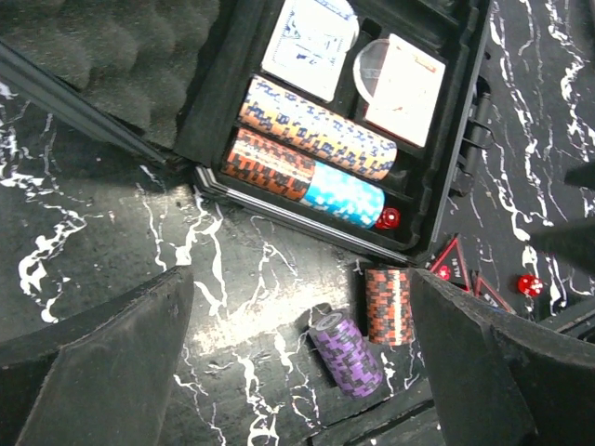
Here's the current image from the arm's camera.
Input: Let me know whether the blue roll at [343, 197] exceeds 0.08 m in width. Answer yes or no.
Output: No
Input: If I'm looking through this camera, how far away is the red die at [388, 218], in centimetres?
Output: Around 37 cm.
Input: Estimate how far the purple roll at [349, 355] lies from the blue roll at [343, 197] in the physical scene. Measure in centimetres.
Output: I get 13 cm.
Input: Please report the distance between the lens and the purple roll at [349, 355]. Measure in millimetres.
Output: It's 333 mm away.
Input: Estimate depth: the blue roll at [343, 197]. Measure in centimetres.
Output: The blue roll at [343, 197] sits about 33 cm away.
